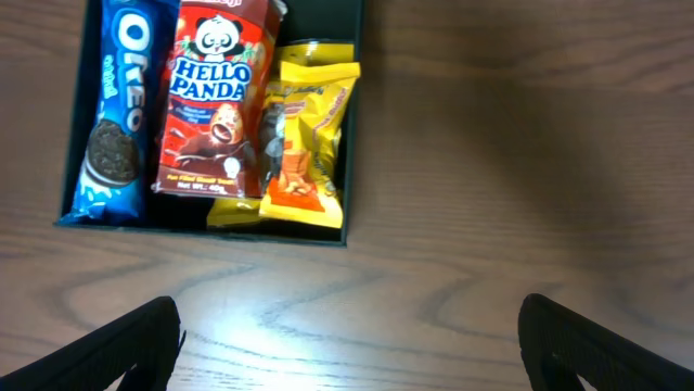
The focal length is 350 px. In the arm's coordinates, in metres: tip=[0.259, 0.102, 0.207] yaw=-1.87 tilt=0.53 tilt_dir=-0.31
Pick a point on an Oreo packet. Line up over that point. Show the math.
Oreo packet: pixel (138, 21)
Where the gripper would land: (343, 259)
Error right in the image ≈ -0.145 m
Error up in the image ≈ 0.171 m
Image right, in the arm's axes = (cos(yaw), sin(yaw)) = (cos(-1.87), sin(-1.87)) = (-0.295, -0.956)
Image up, in the arm's axes = (-sin(yaw), cos(yaw)) = (0.956, -0.295)
Move = error right · image right + error up · image up = -0.145 · (-0.295, -0.956) + 0.171 · (0.956, -0.295) = (0.206, 0.088) m
Goal = tip + move = (0.259, 0.102) + (0.206, 0.088) = (0.465, 0.190) m
Length of the move = √(0.206² + 0.088²) = 0.224 m
Already lined up (within 0.02 m)? 0.224 ≥ 0.02, so no
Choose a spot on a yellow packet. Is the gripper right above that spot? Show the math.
Yellow packet: pixel (299, 200)
Where the gripper would land: (343, 259)
Error right in the image ≈ -0.030 m
Error up in the image ≈ 0.045 m
Image right, in the arm's axes = (cos(yaw), sin(yaw)) = (cos(-1.87), sin(-1.87)) = (-0.295, -0.956)
Image up, in the arm's axes = (-sin(yaw), cos(yaw)) = (0.956, -0.295)
Move = error right · image right + error up · image up = -0.030 · (-0.295, -0.956) + 0.045 · (0.956, -0.295) = (0.052, 0.015) m
Goal = tip + move = (0.259, 0.102) + (0.052, 0.015) = (0.311, 0.117) m
Length of the move = √(0.052² + 0.015²) = 0.054 m
Lined up (within 0.02 m)? 0.054 ≥ 0.02, so no
